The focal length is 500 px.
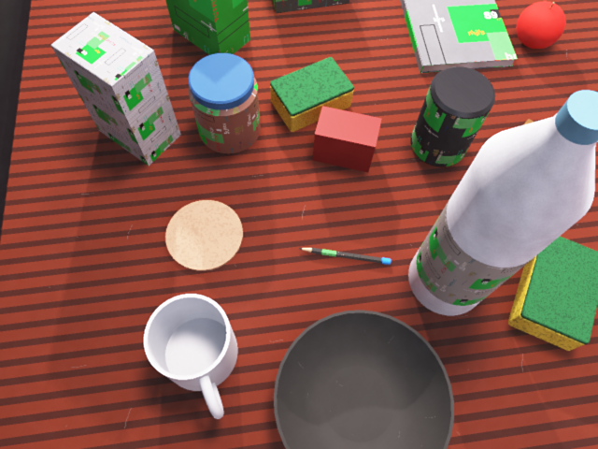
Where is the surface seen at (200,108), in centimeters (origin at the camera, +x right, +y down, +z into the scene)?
(-11.4, -13.4, 57.9)

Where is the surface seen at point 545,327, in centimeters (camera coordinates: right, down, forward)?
(26.1, 10.9, 53.0)

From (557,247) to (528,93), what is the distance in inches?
10.19

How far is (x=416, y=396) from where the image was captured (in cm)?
51.6

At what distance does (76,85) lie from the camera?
22.76 inches

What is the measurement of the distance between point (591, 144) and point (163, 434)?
18.04 inches

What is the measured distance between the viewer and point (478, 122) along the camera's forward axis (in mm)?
569

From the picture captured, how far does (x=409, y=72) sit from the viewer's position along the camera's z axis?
71.9 centimetres

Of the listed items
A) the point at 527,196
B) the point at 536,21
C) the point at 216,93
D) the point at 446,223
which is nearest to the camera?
the point at 527,196

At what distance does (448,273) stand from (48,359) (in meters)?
0.43

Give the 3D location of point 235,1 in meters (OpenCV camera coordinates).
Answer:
(-0.083, -0.293, 0.658)

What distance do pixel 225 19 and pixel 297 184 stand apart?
24.3cm

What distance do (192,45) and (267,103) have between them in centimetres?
15.3

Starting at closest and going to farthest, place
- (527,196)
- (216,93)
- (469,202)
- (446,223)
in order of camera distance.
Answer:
(527,196)
(469,202)
(446,223)
(216,93)

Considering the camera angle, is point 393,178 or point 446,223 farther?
point 393,178

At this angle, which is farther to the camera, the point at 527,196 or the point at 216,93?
the point at 216,93

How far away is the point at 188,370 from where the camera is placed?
53.1cm

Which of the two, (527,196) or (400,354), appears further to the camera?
(400,354)

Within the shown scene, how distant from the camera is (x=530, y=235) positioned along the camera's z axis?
0.37 meters

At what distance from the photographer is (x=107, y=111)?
0.58m

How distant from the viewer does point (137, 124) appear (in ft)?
1.89

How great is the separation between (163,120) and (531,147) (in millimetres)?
431

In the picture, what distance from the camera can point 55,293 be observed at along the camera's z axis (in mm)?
568
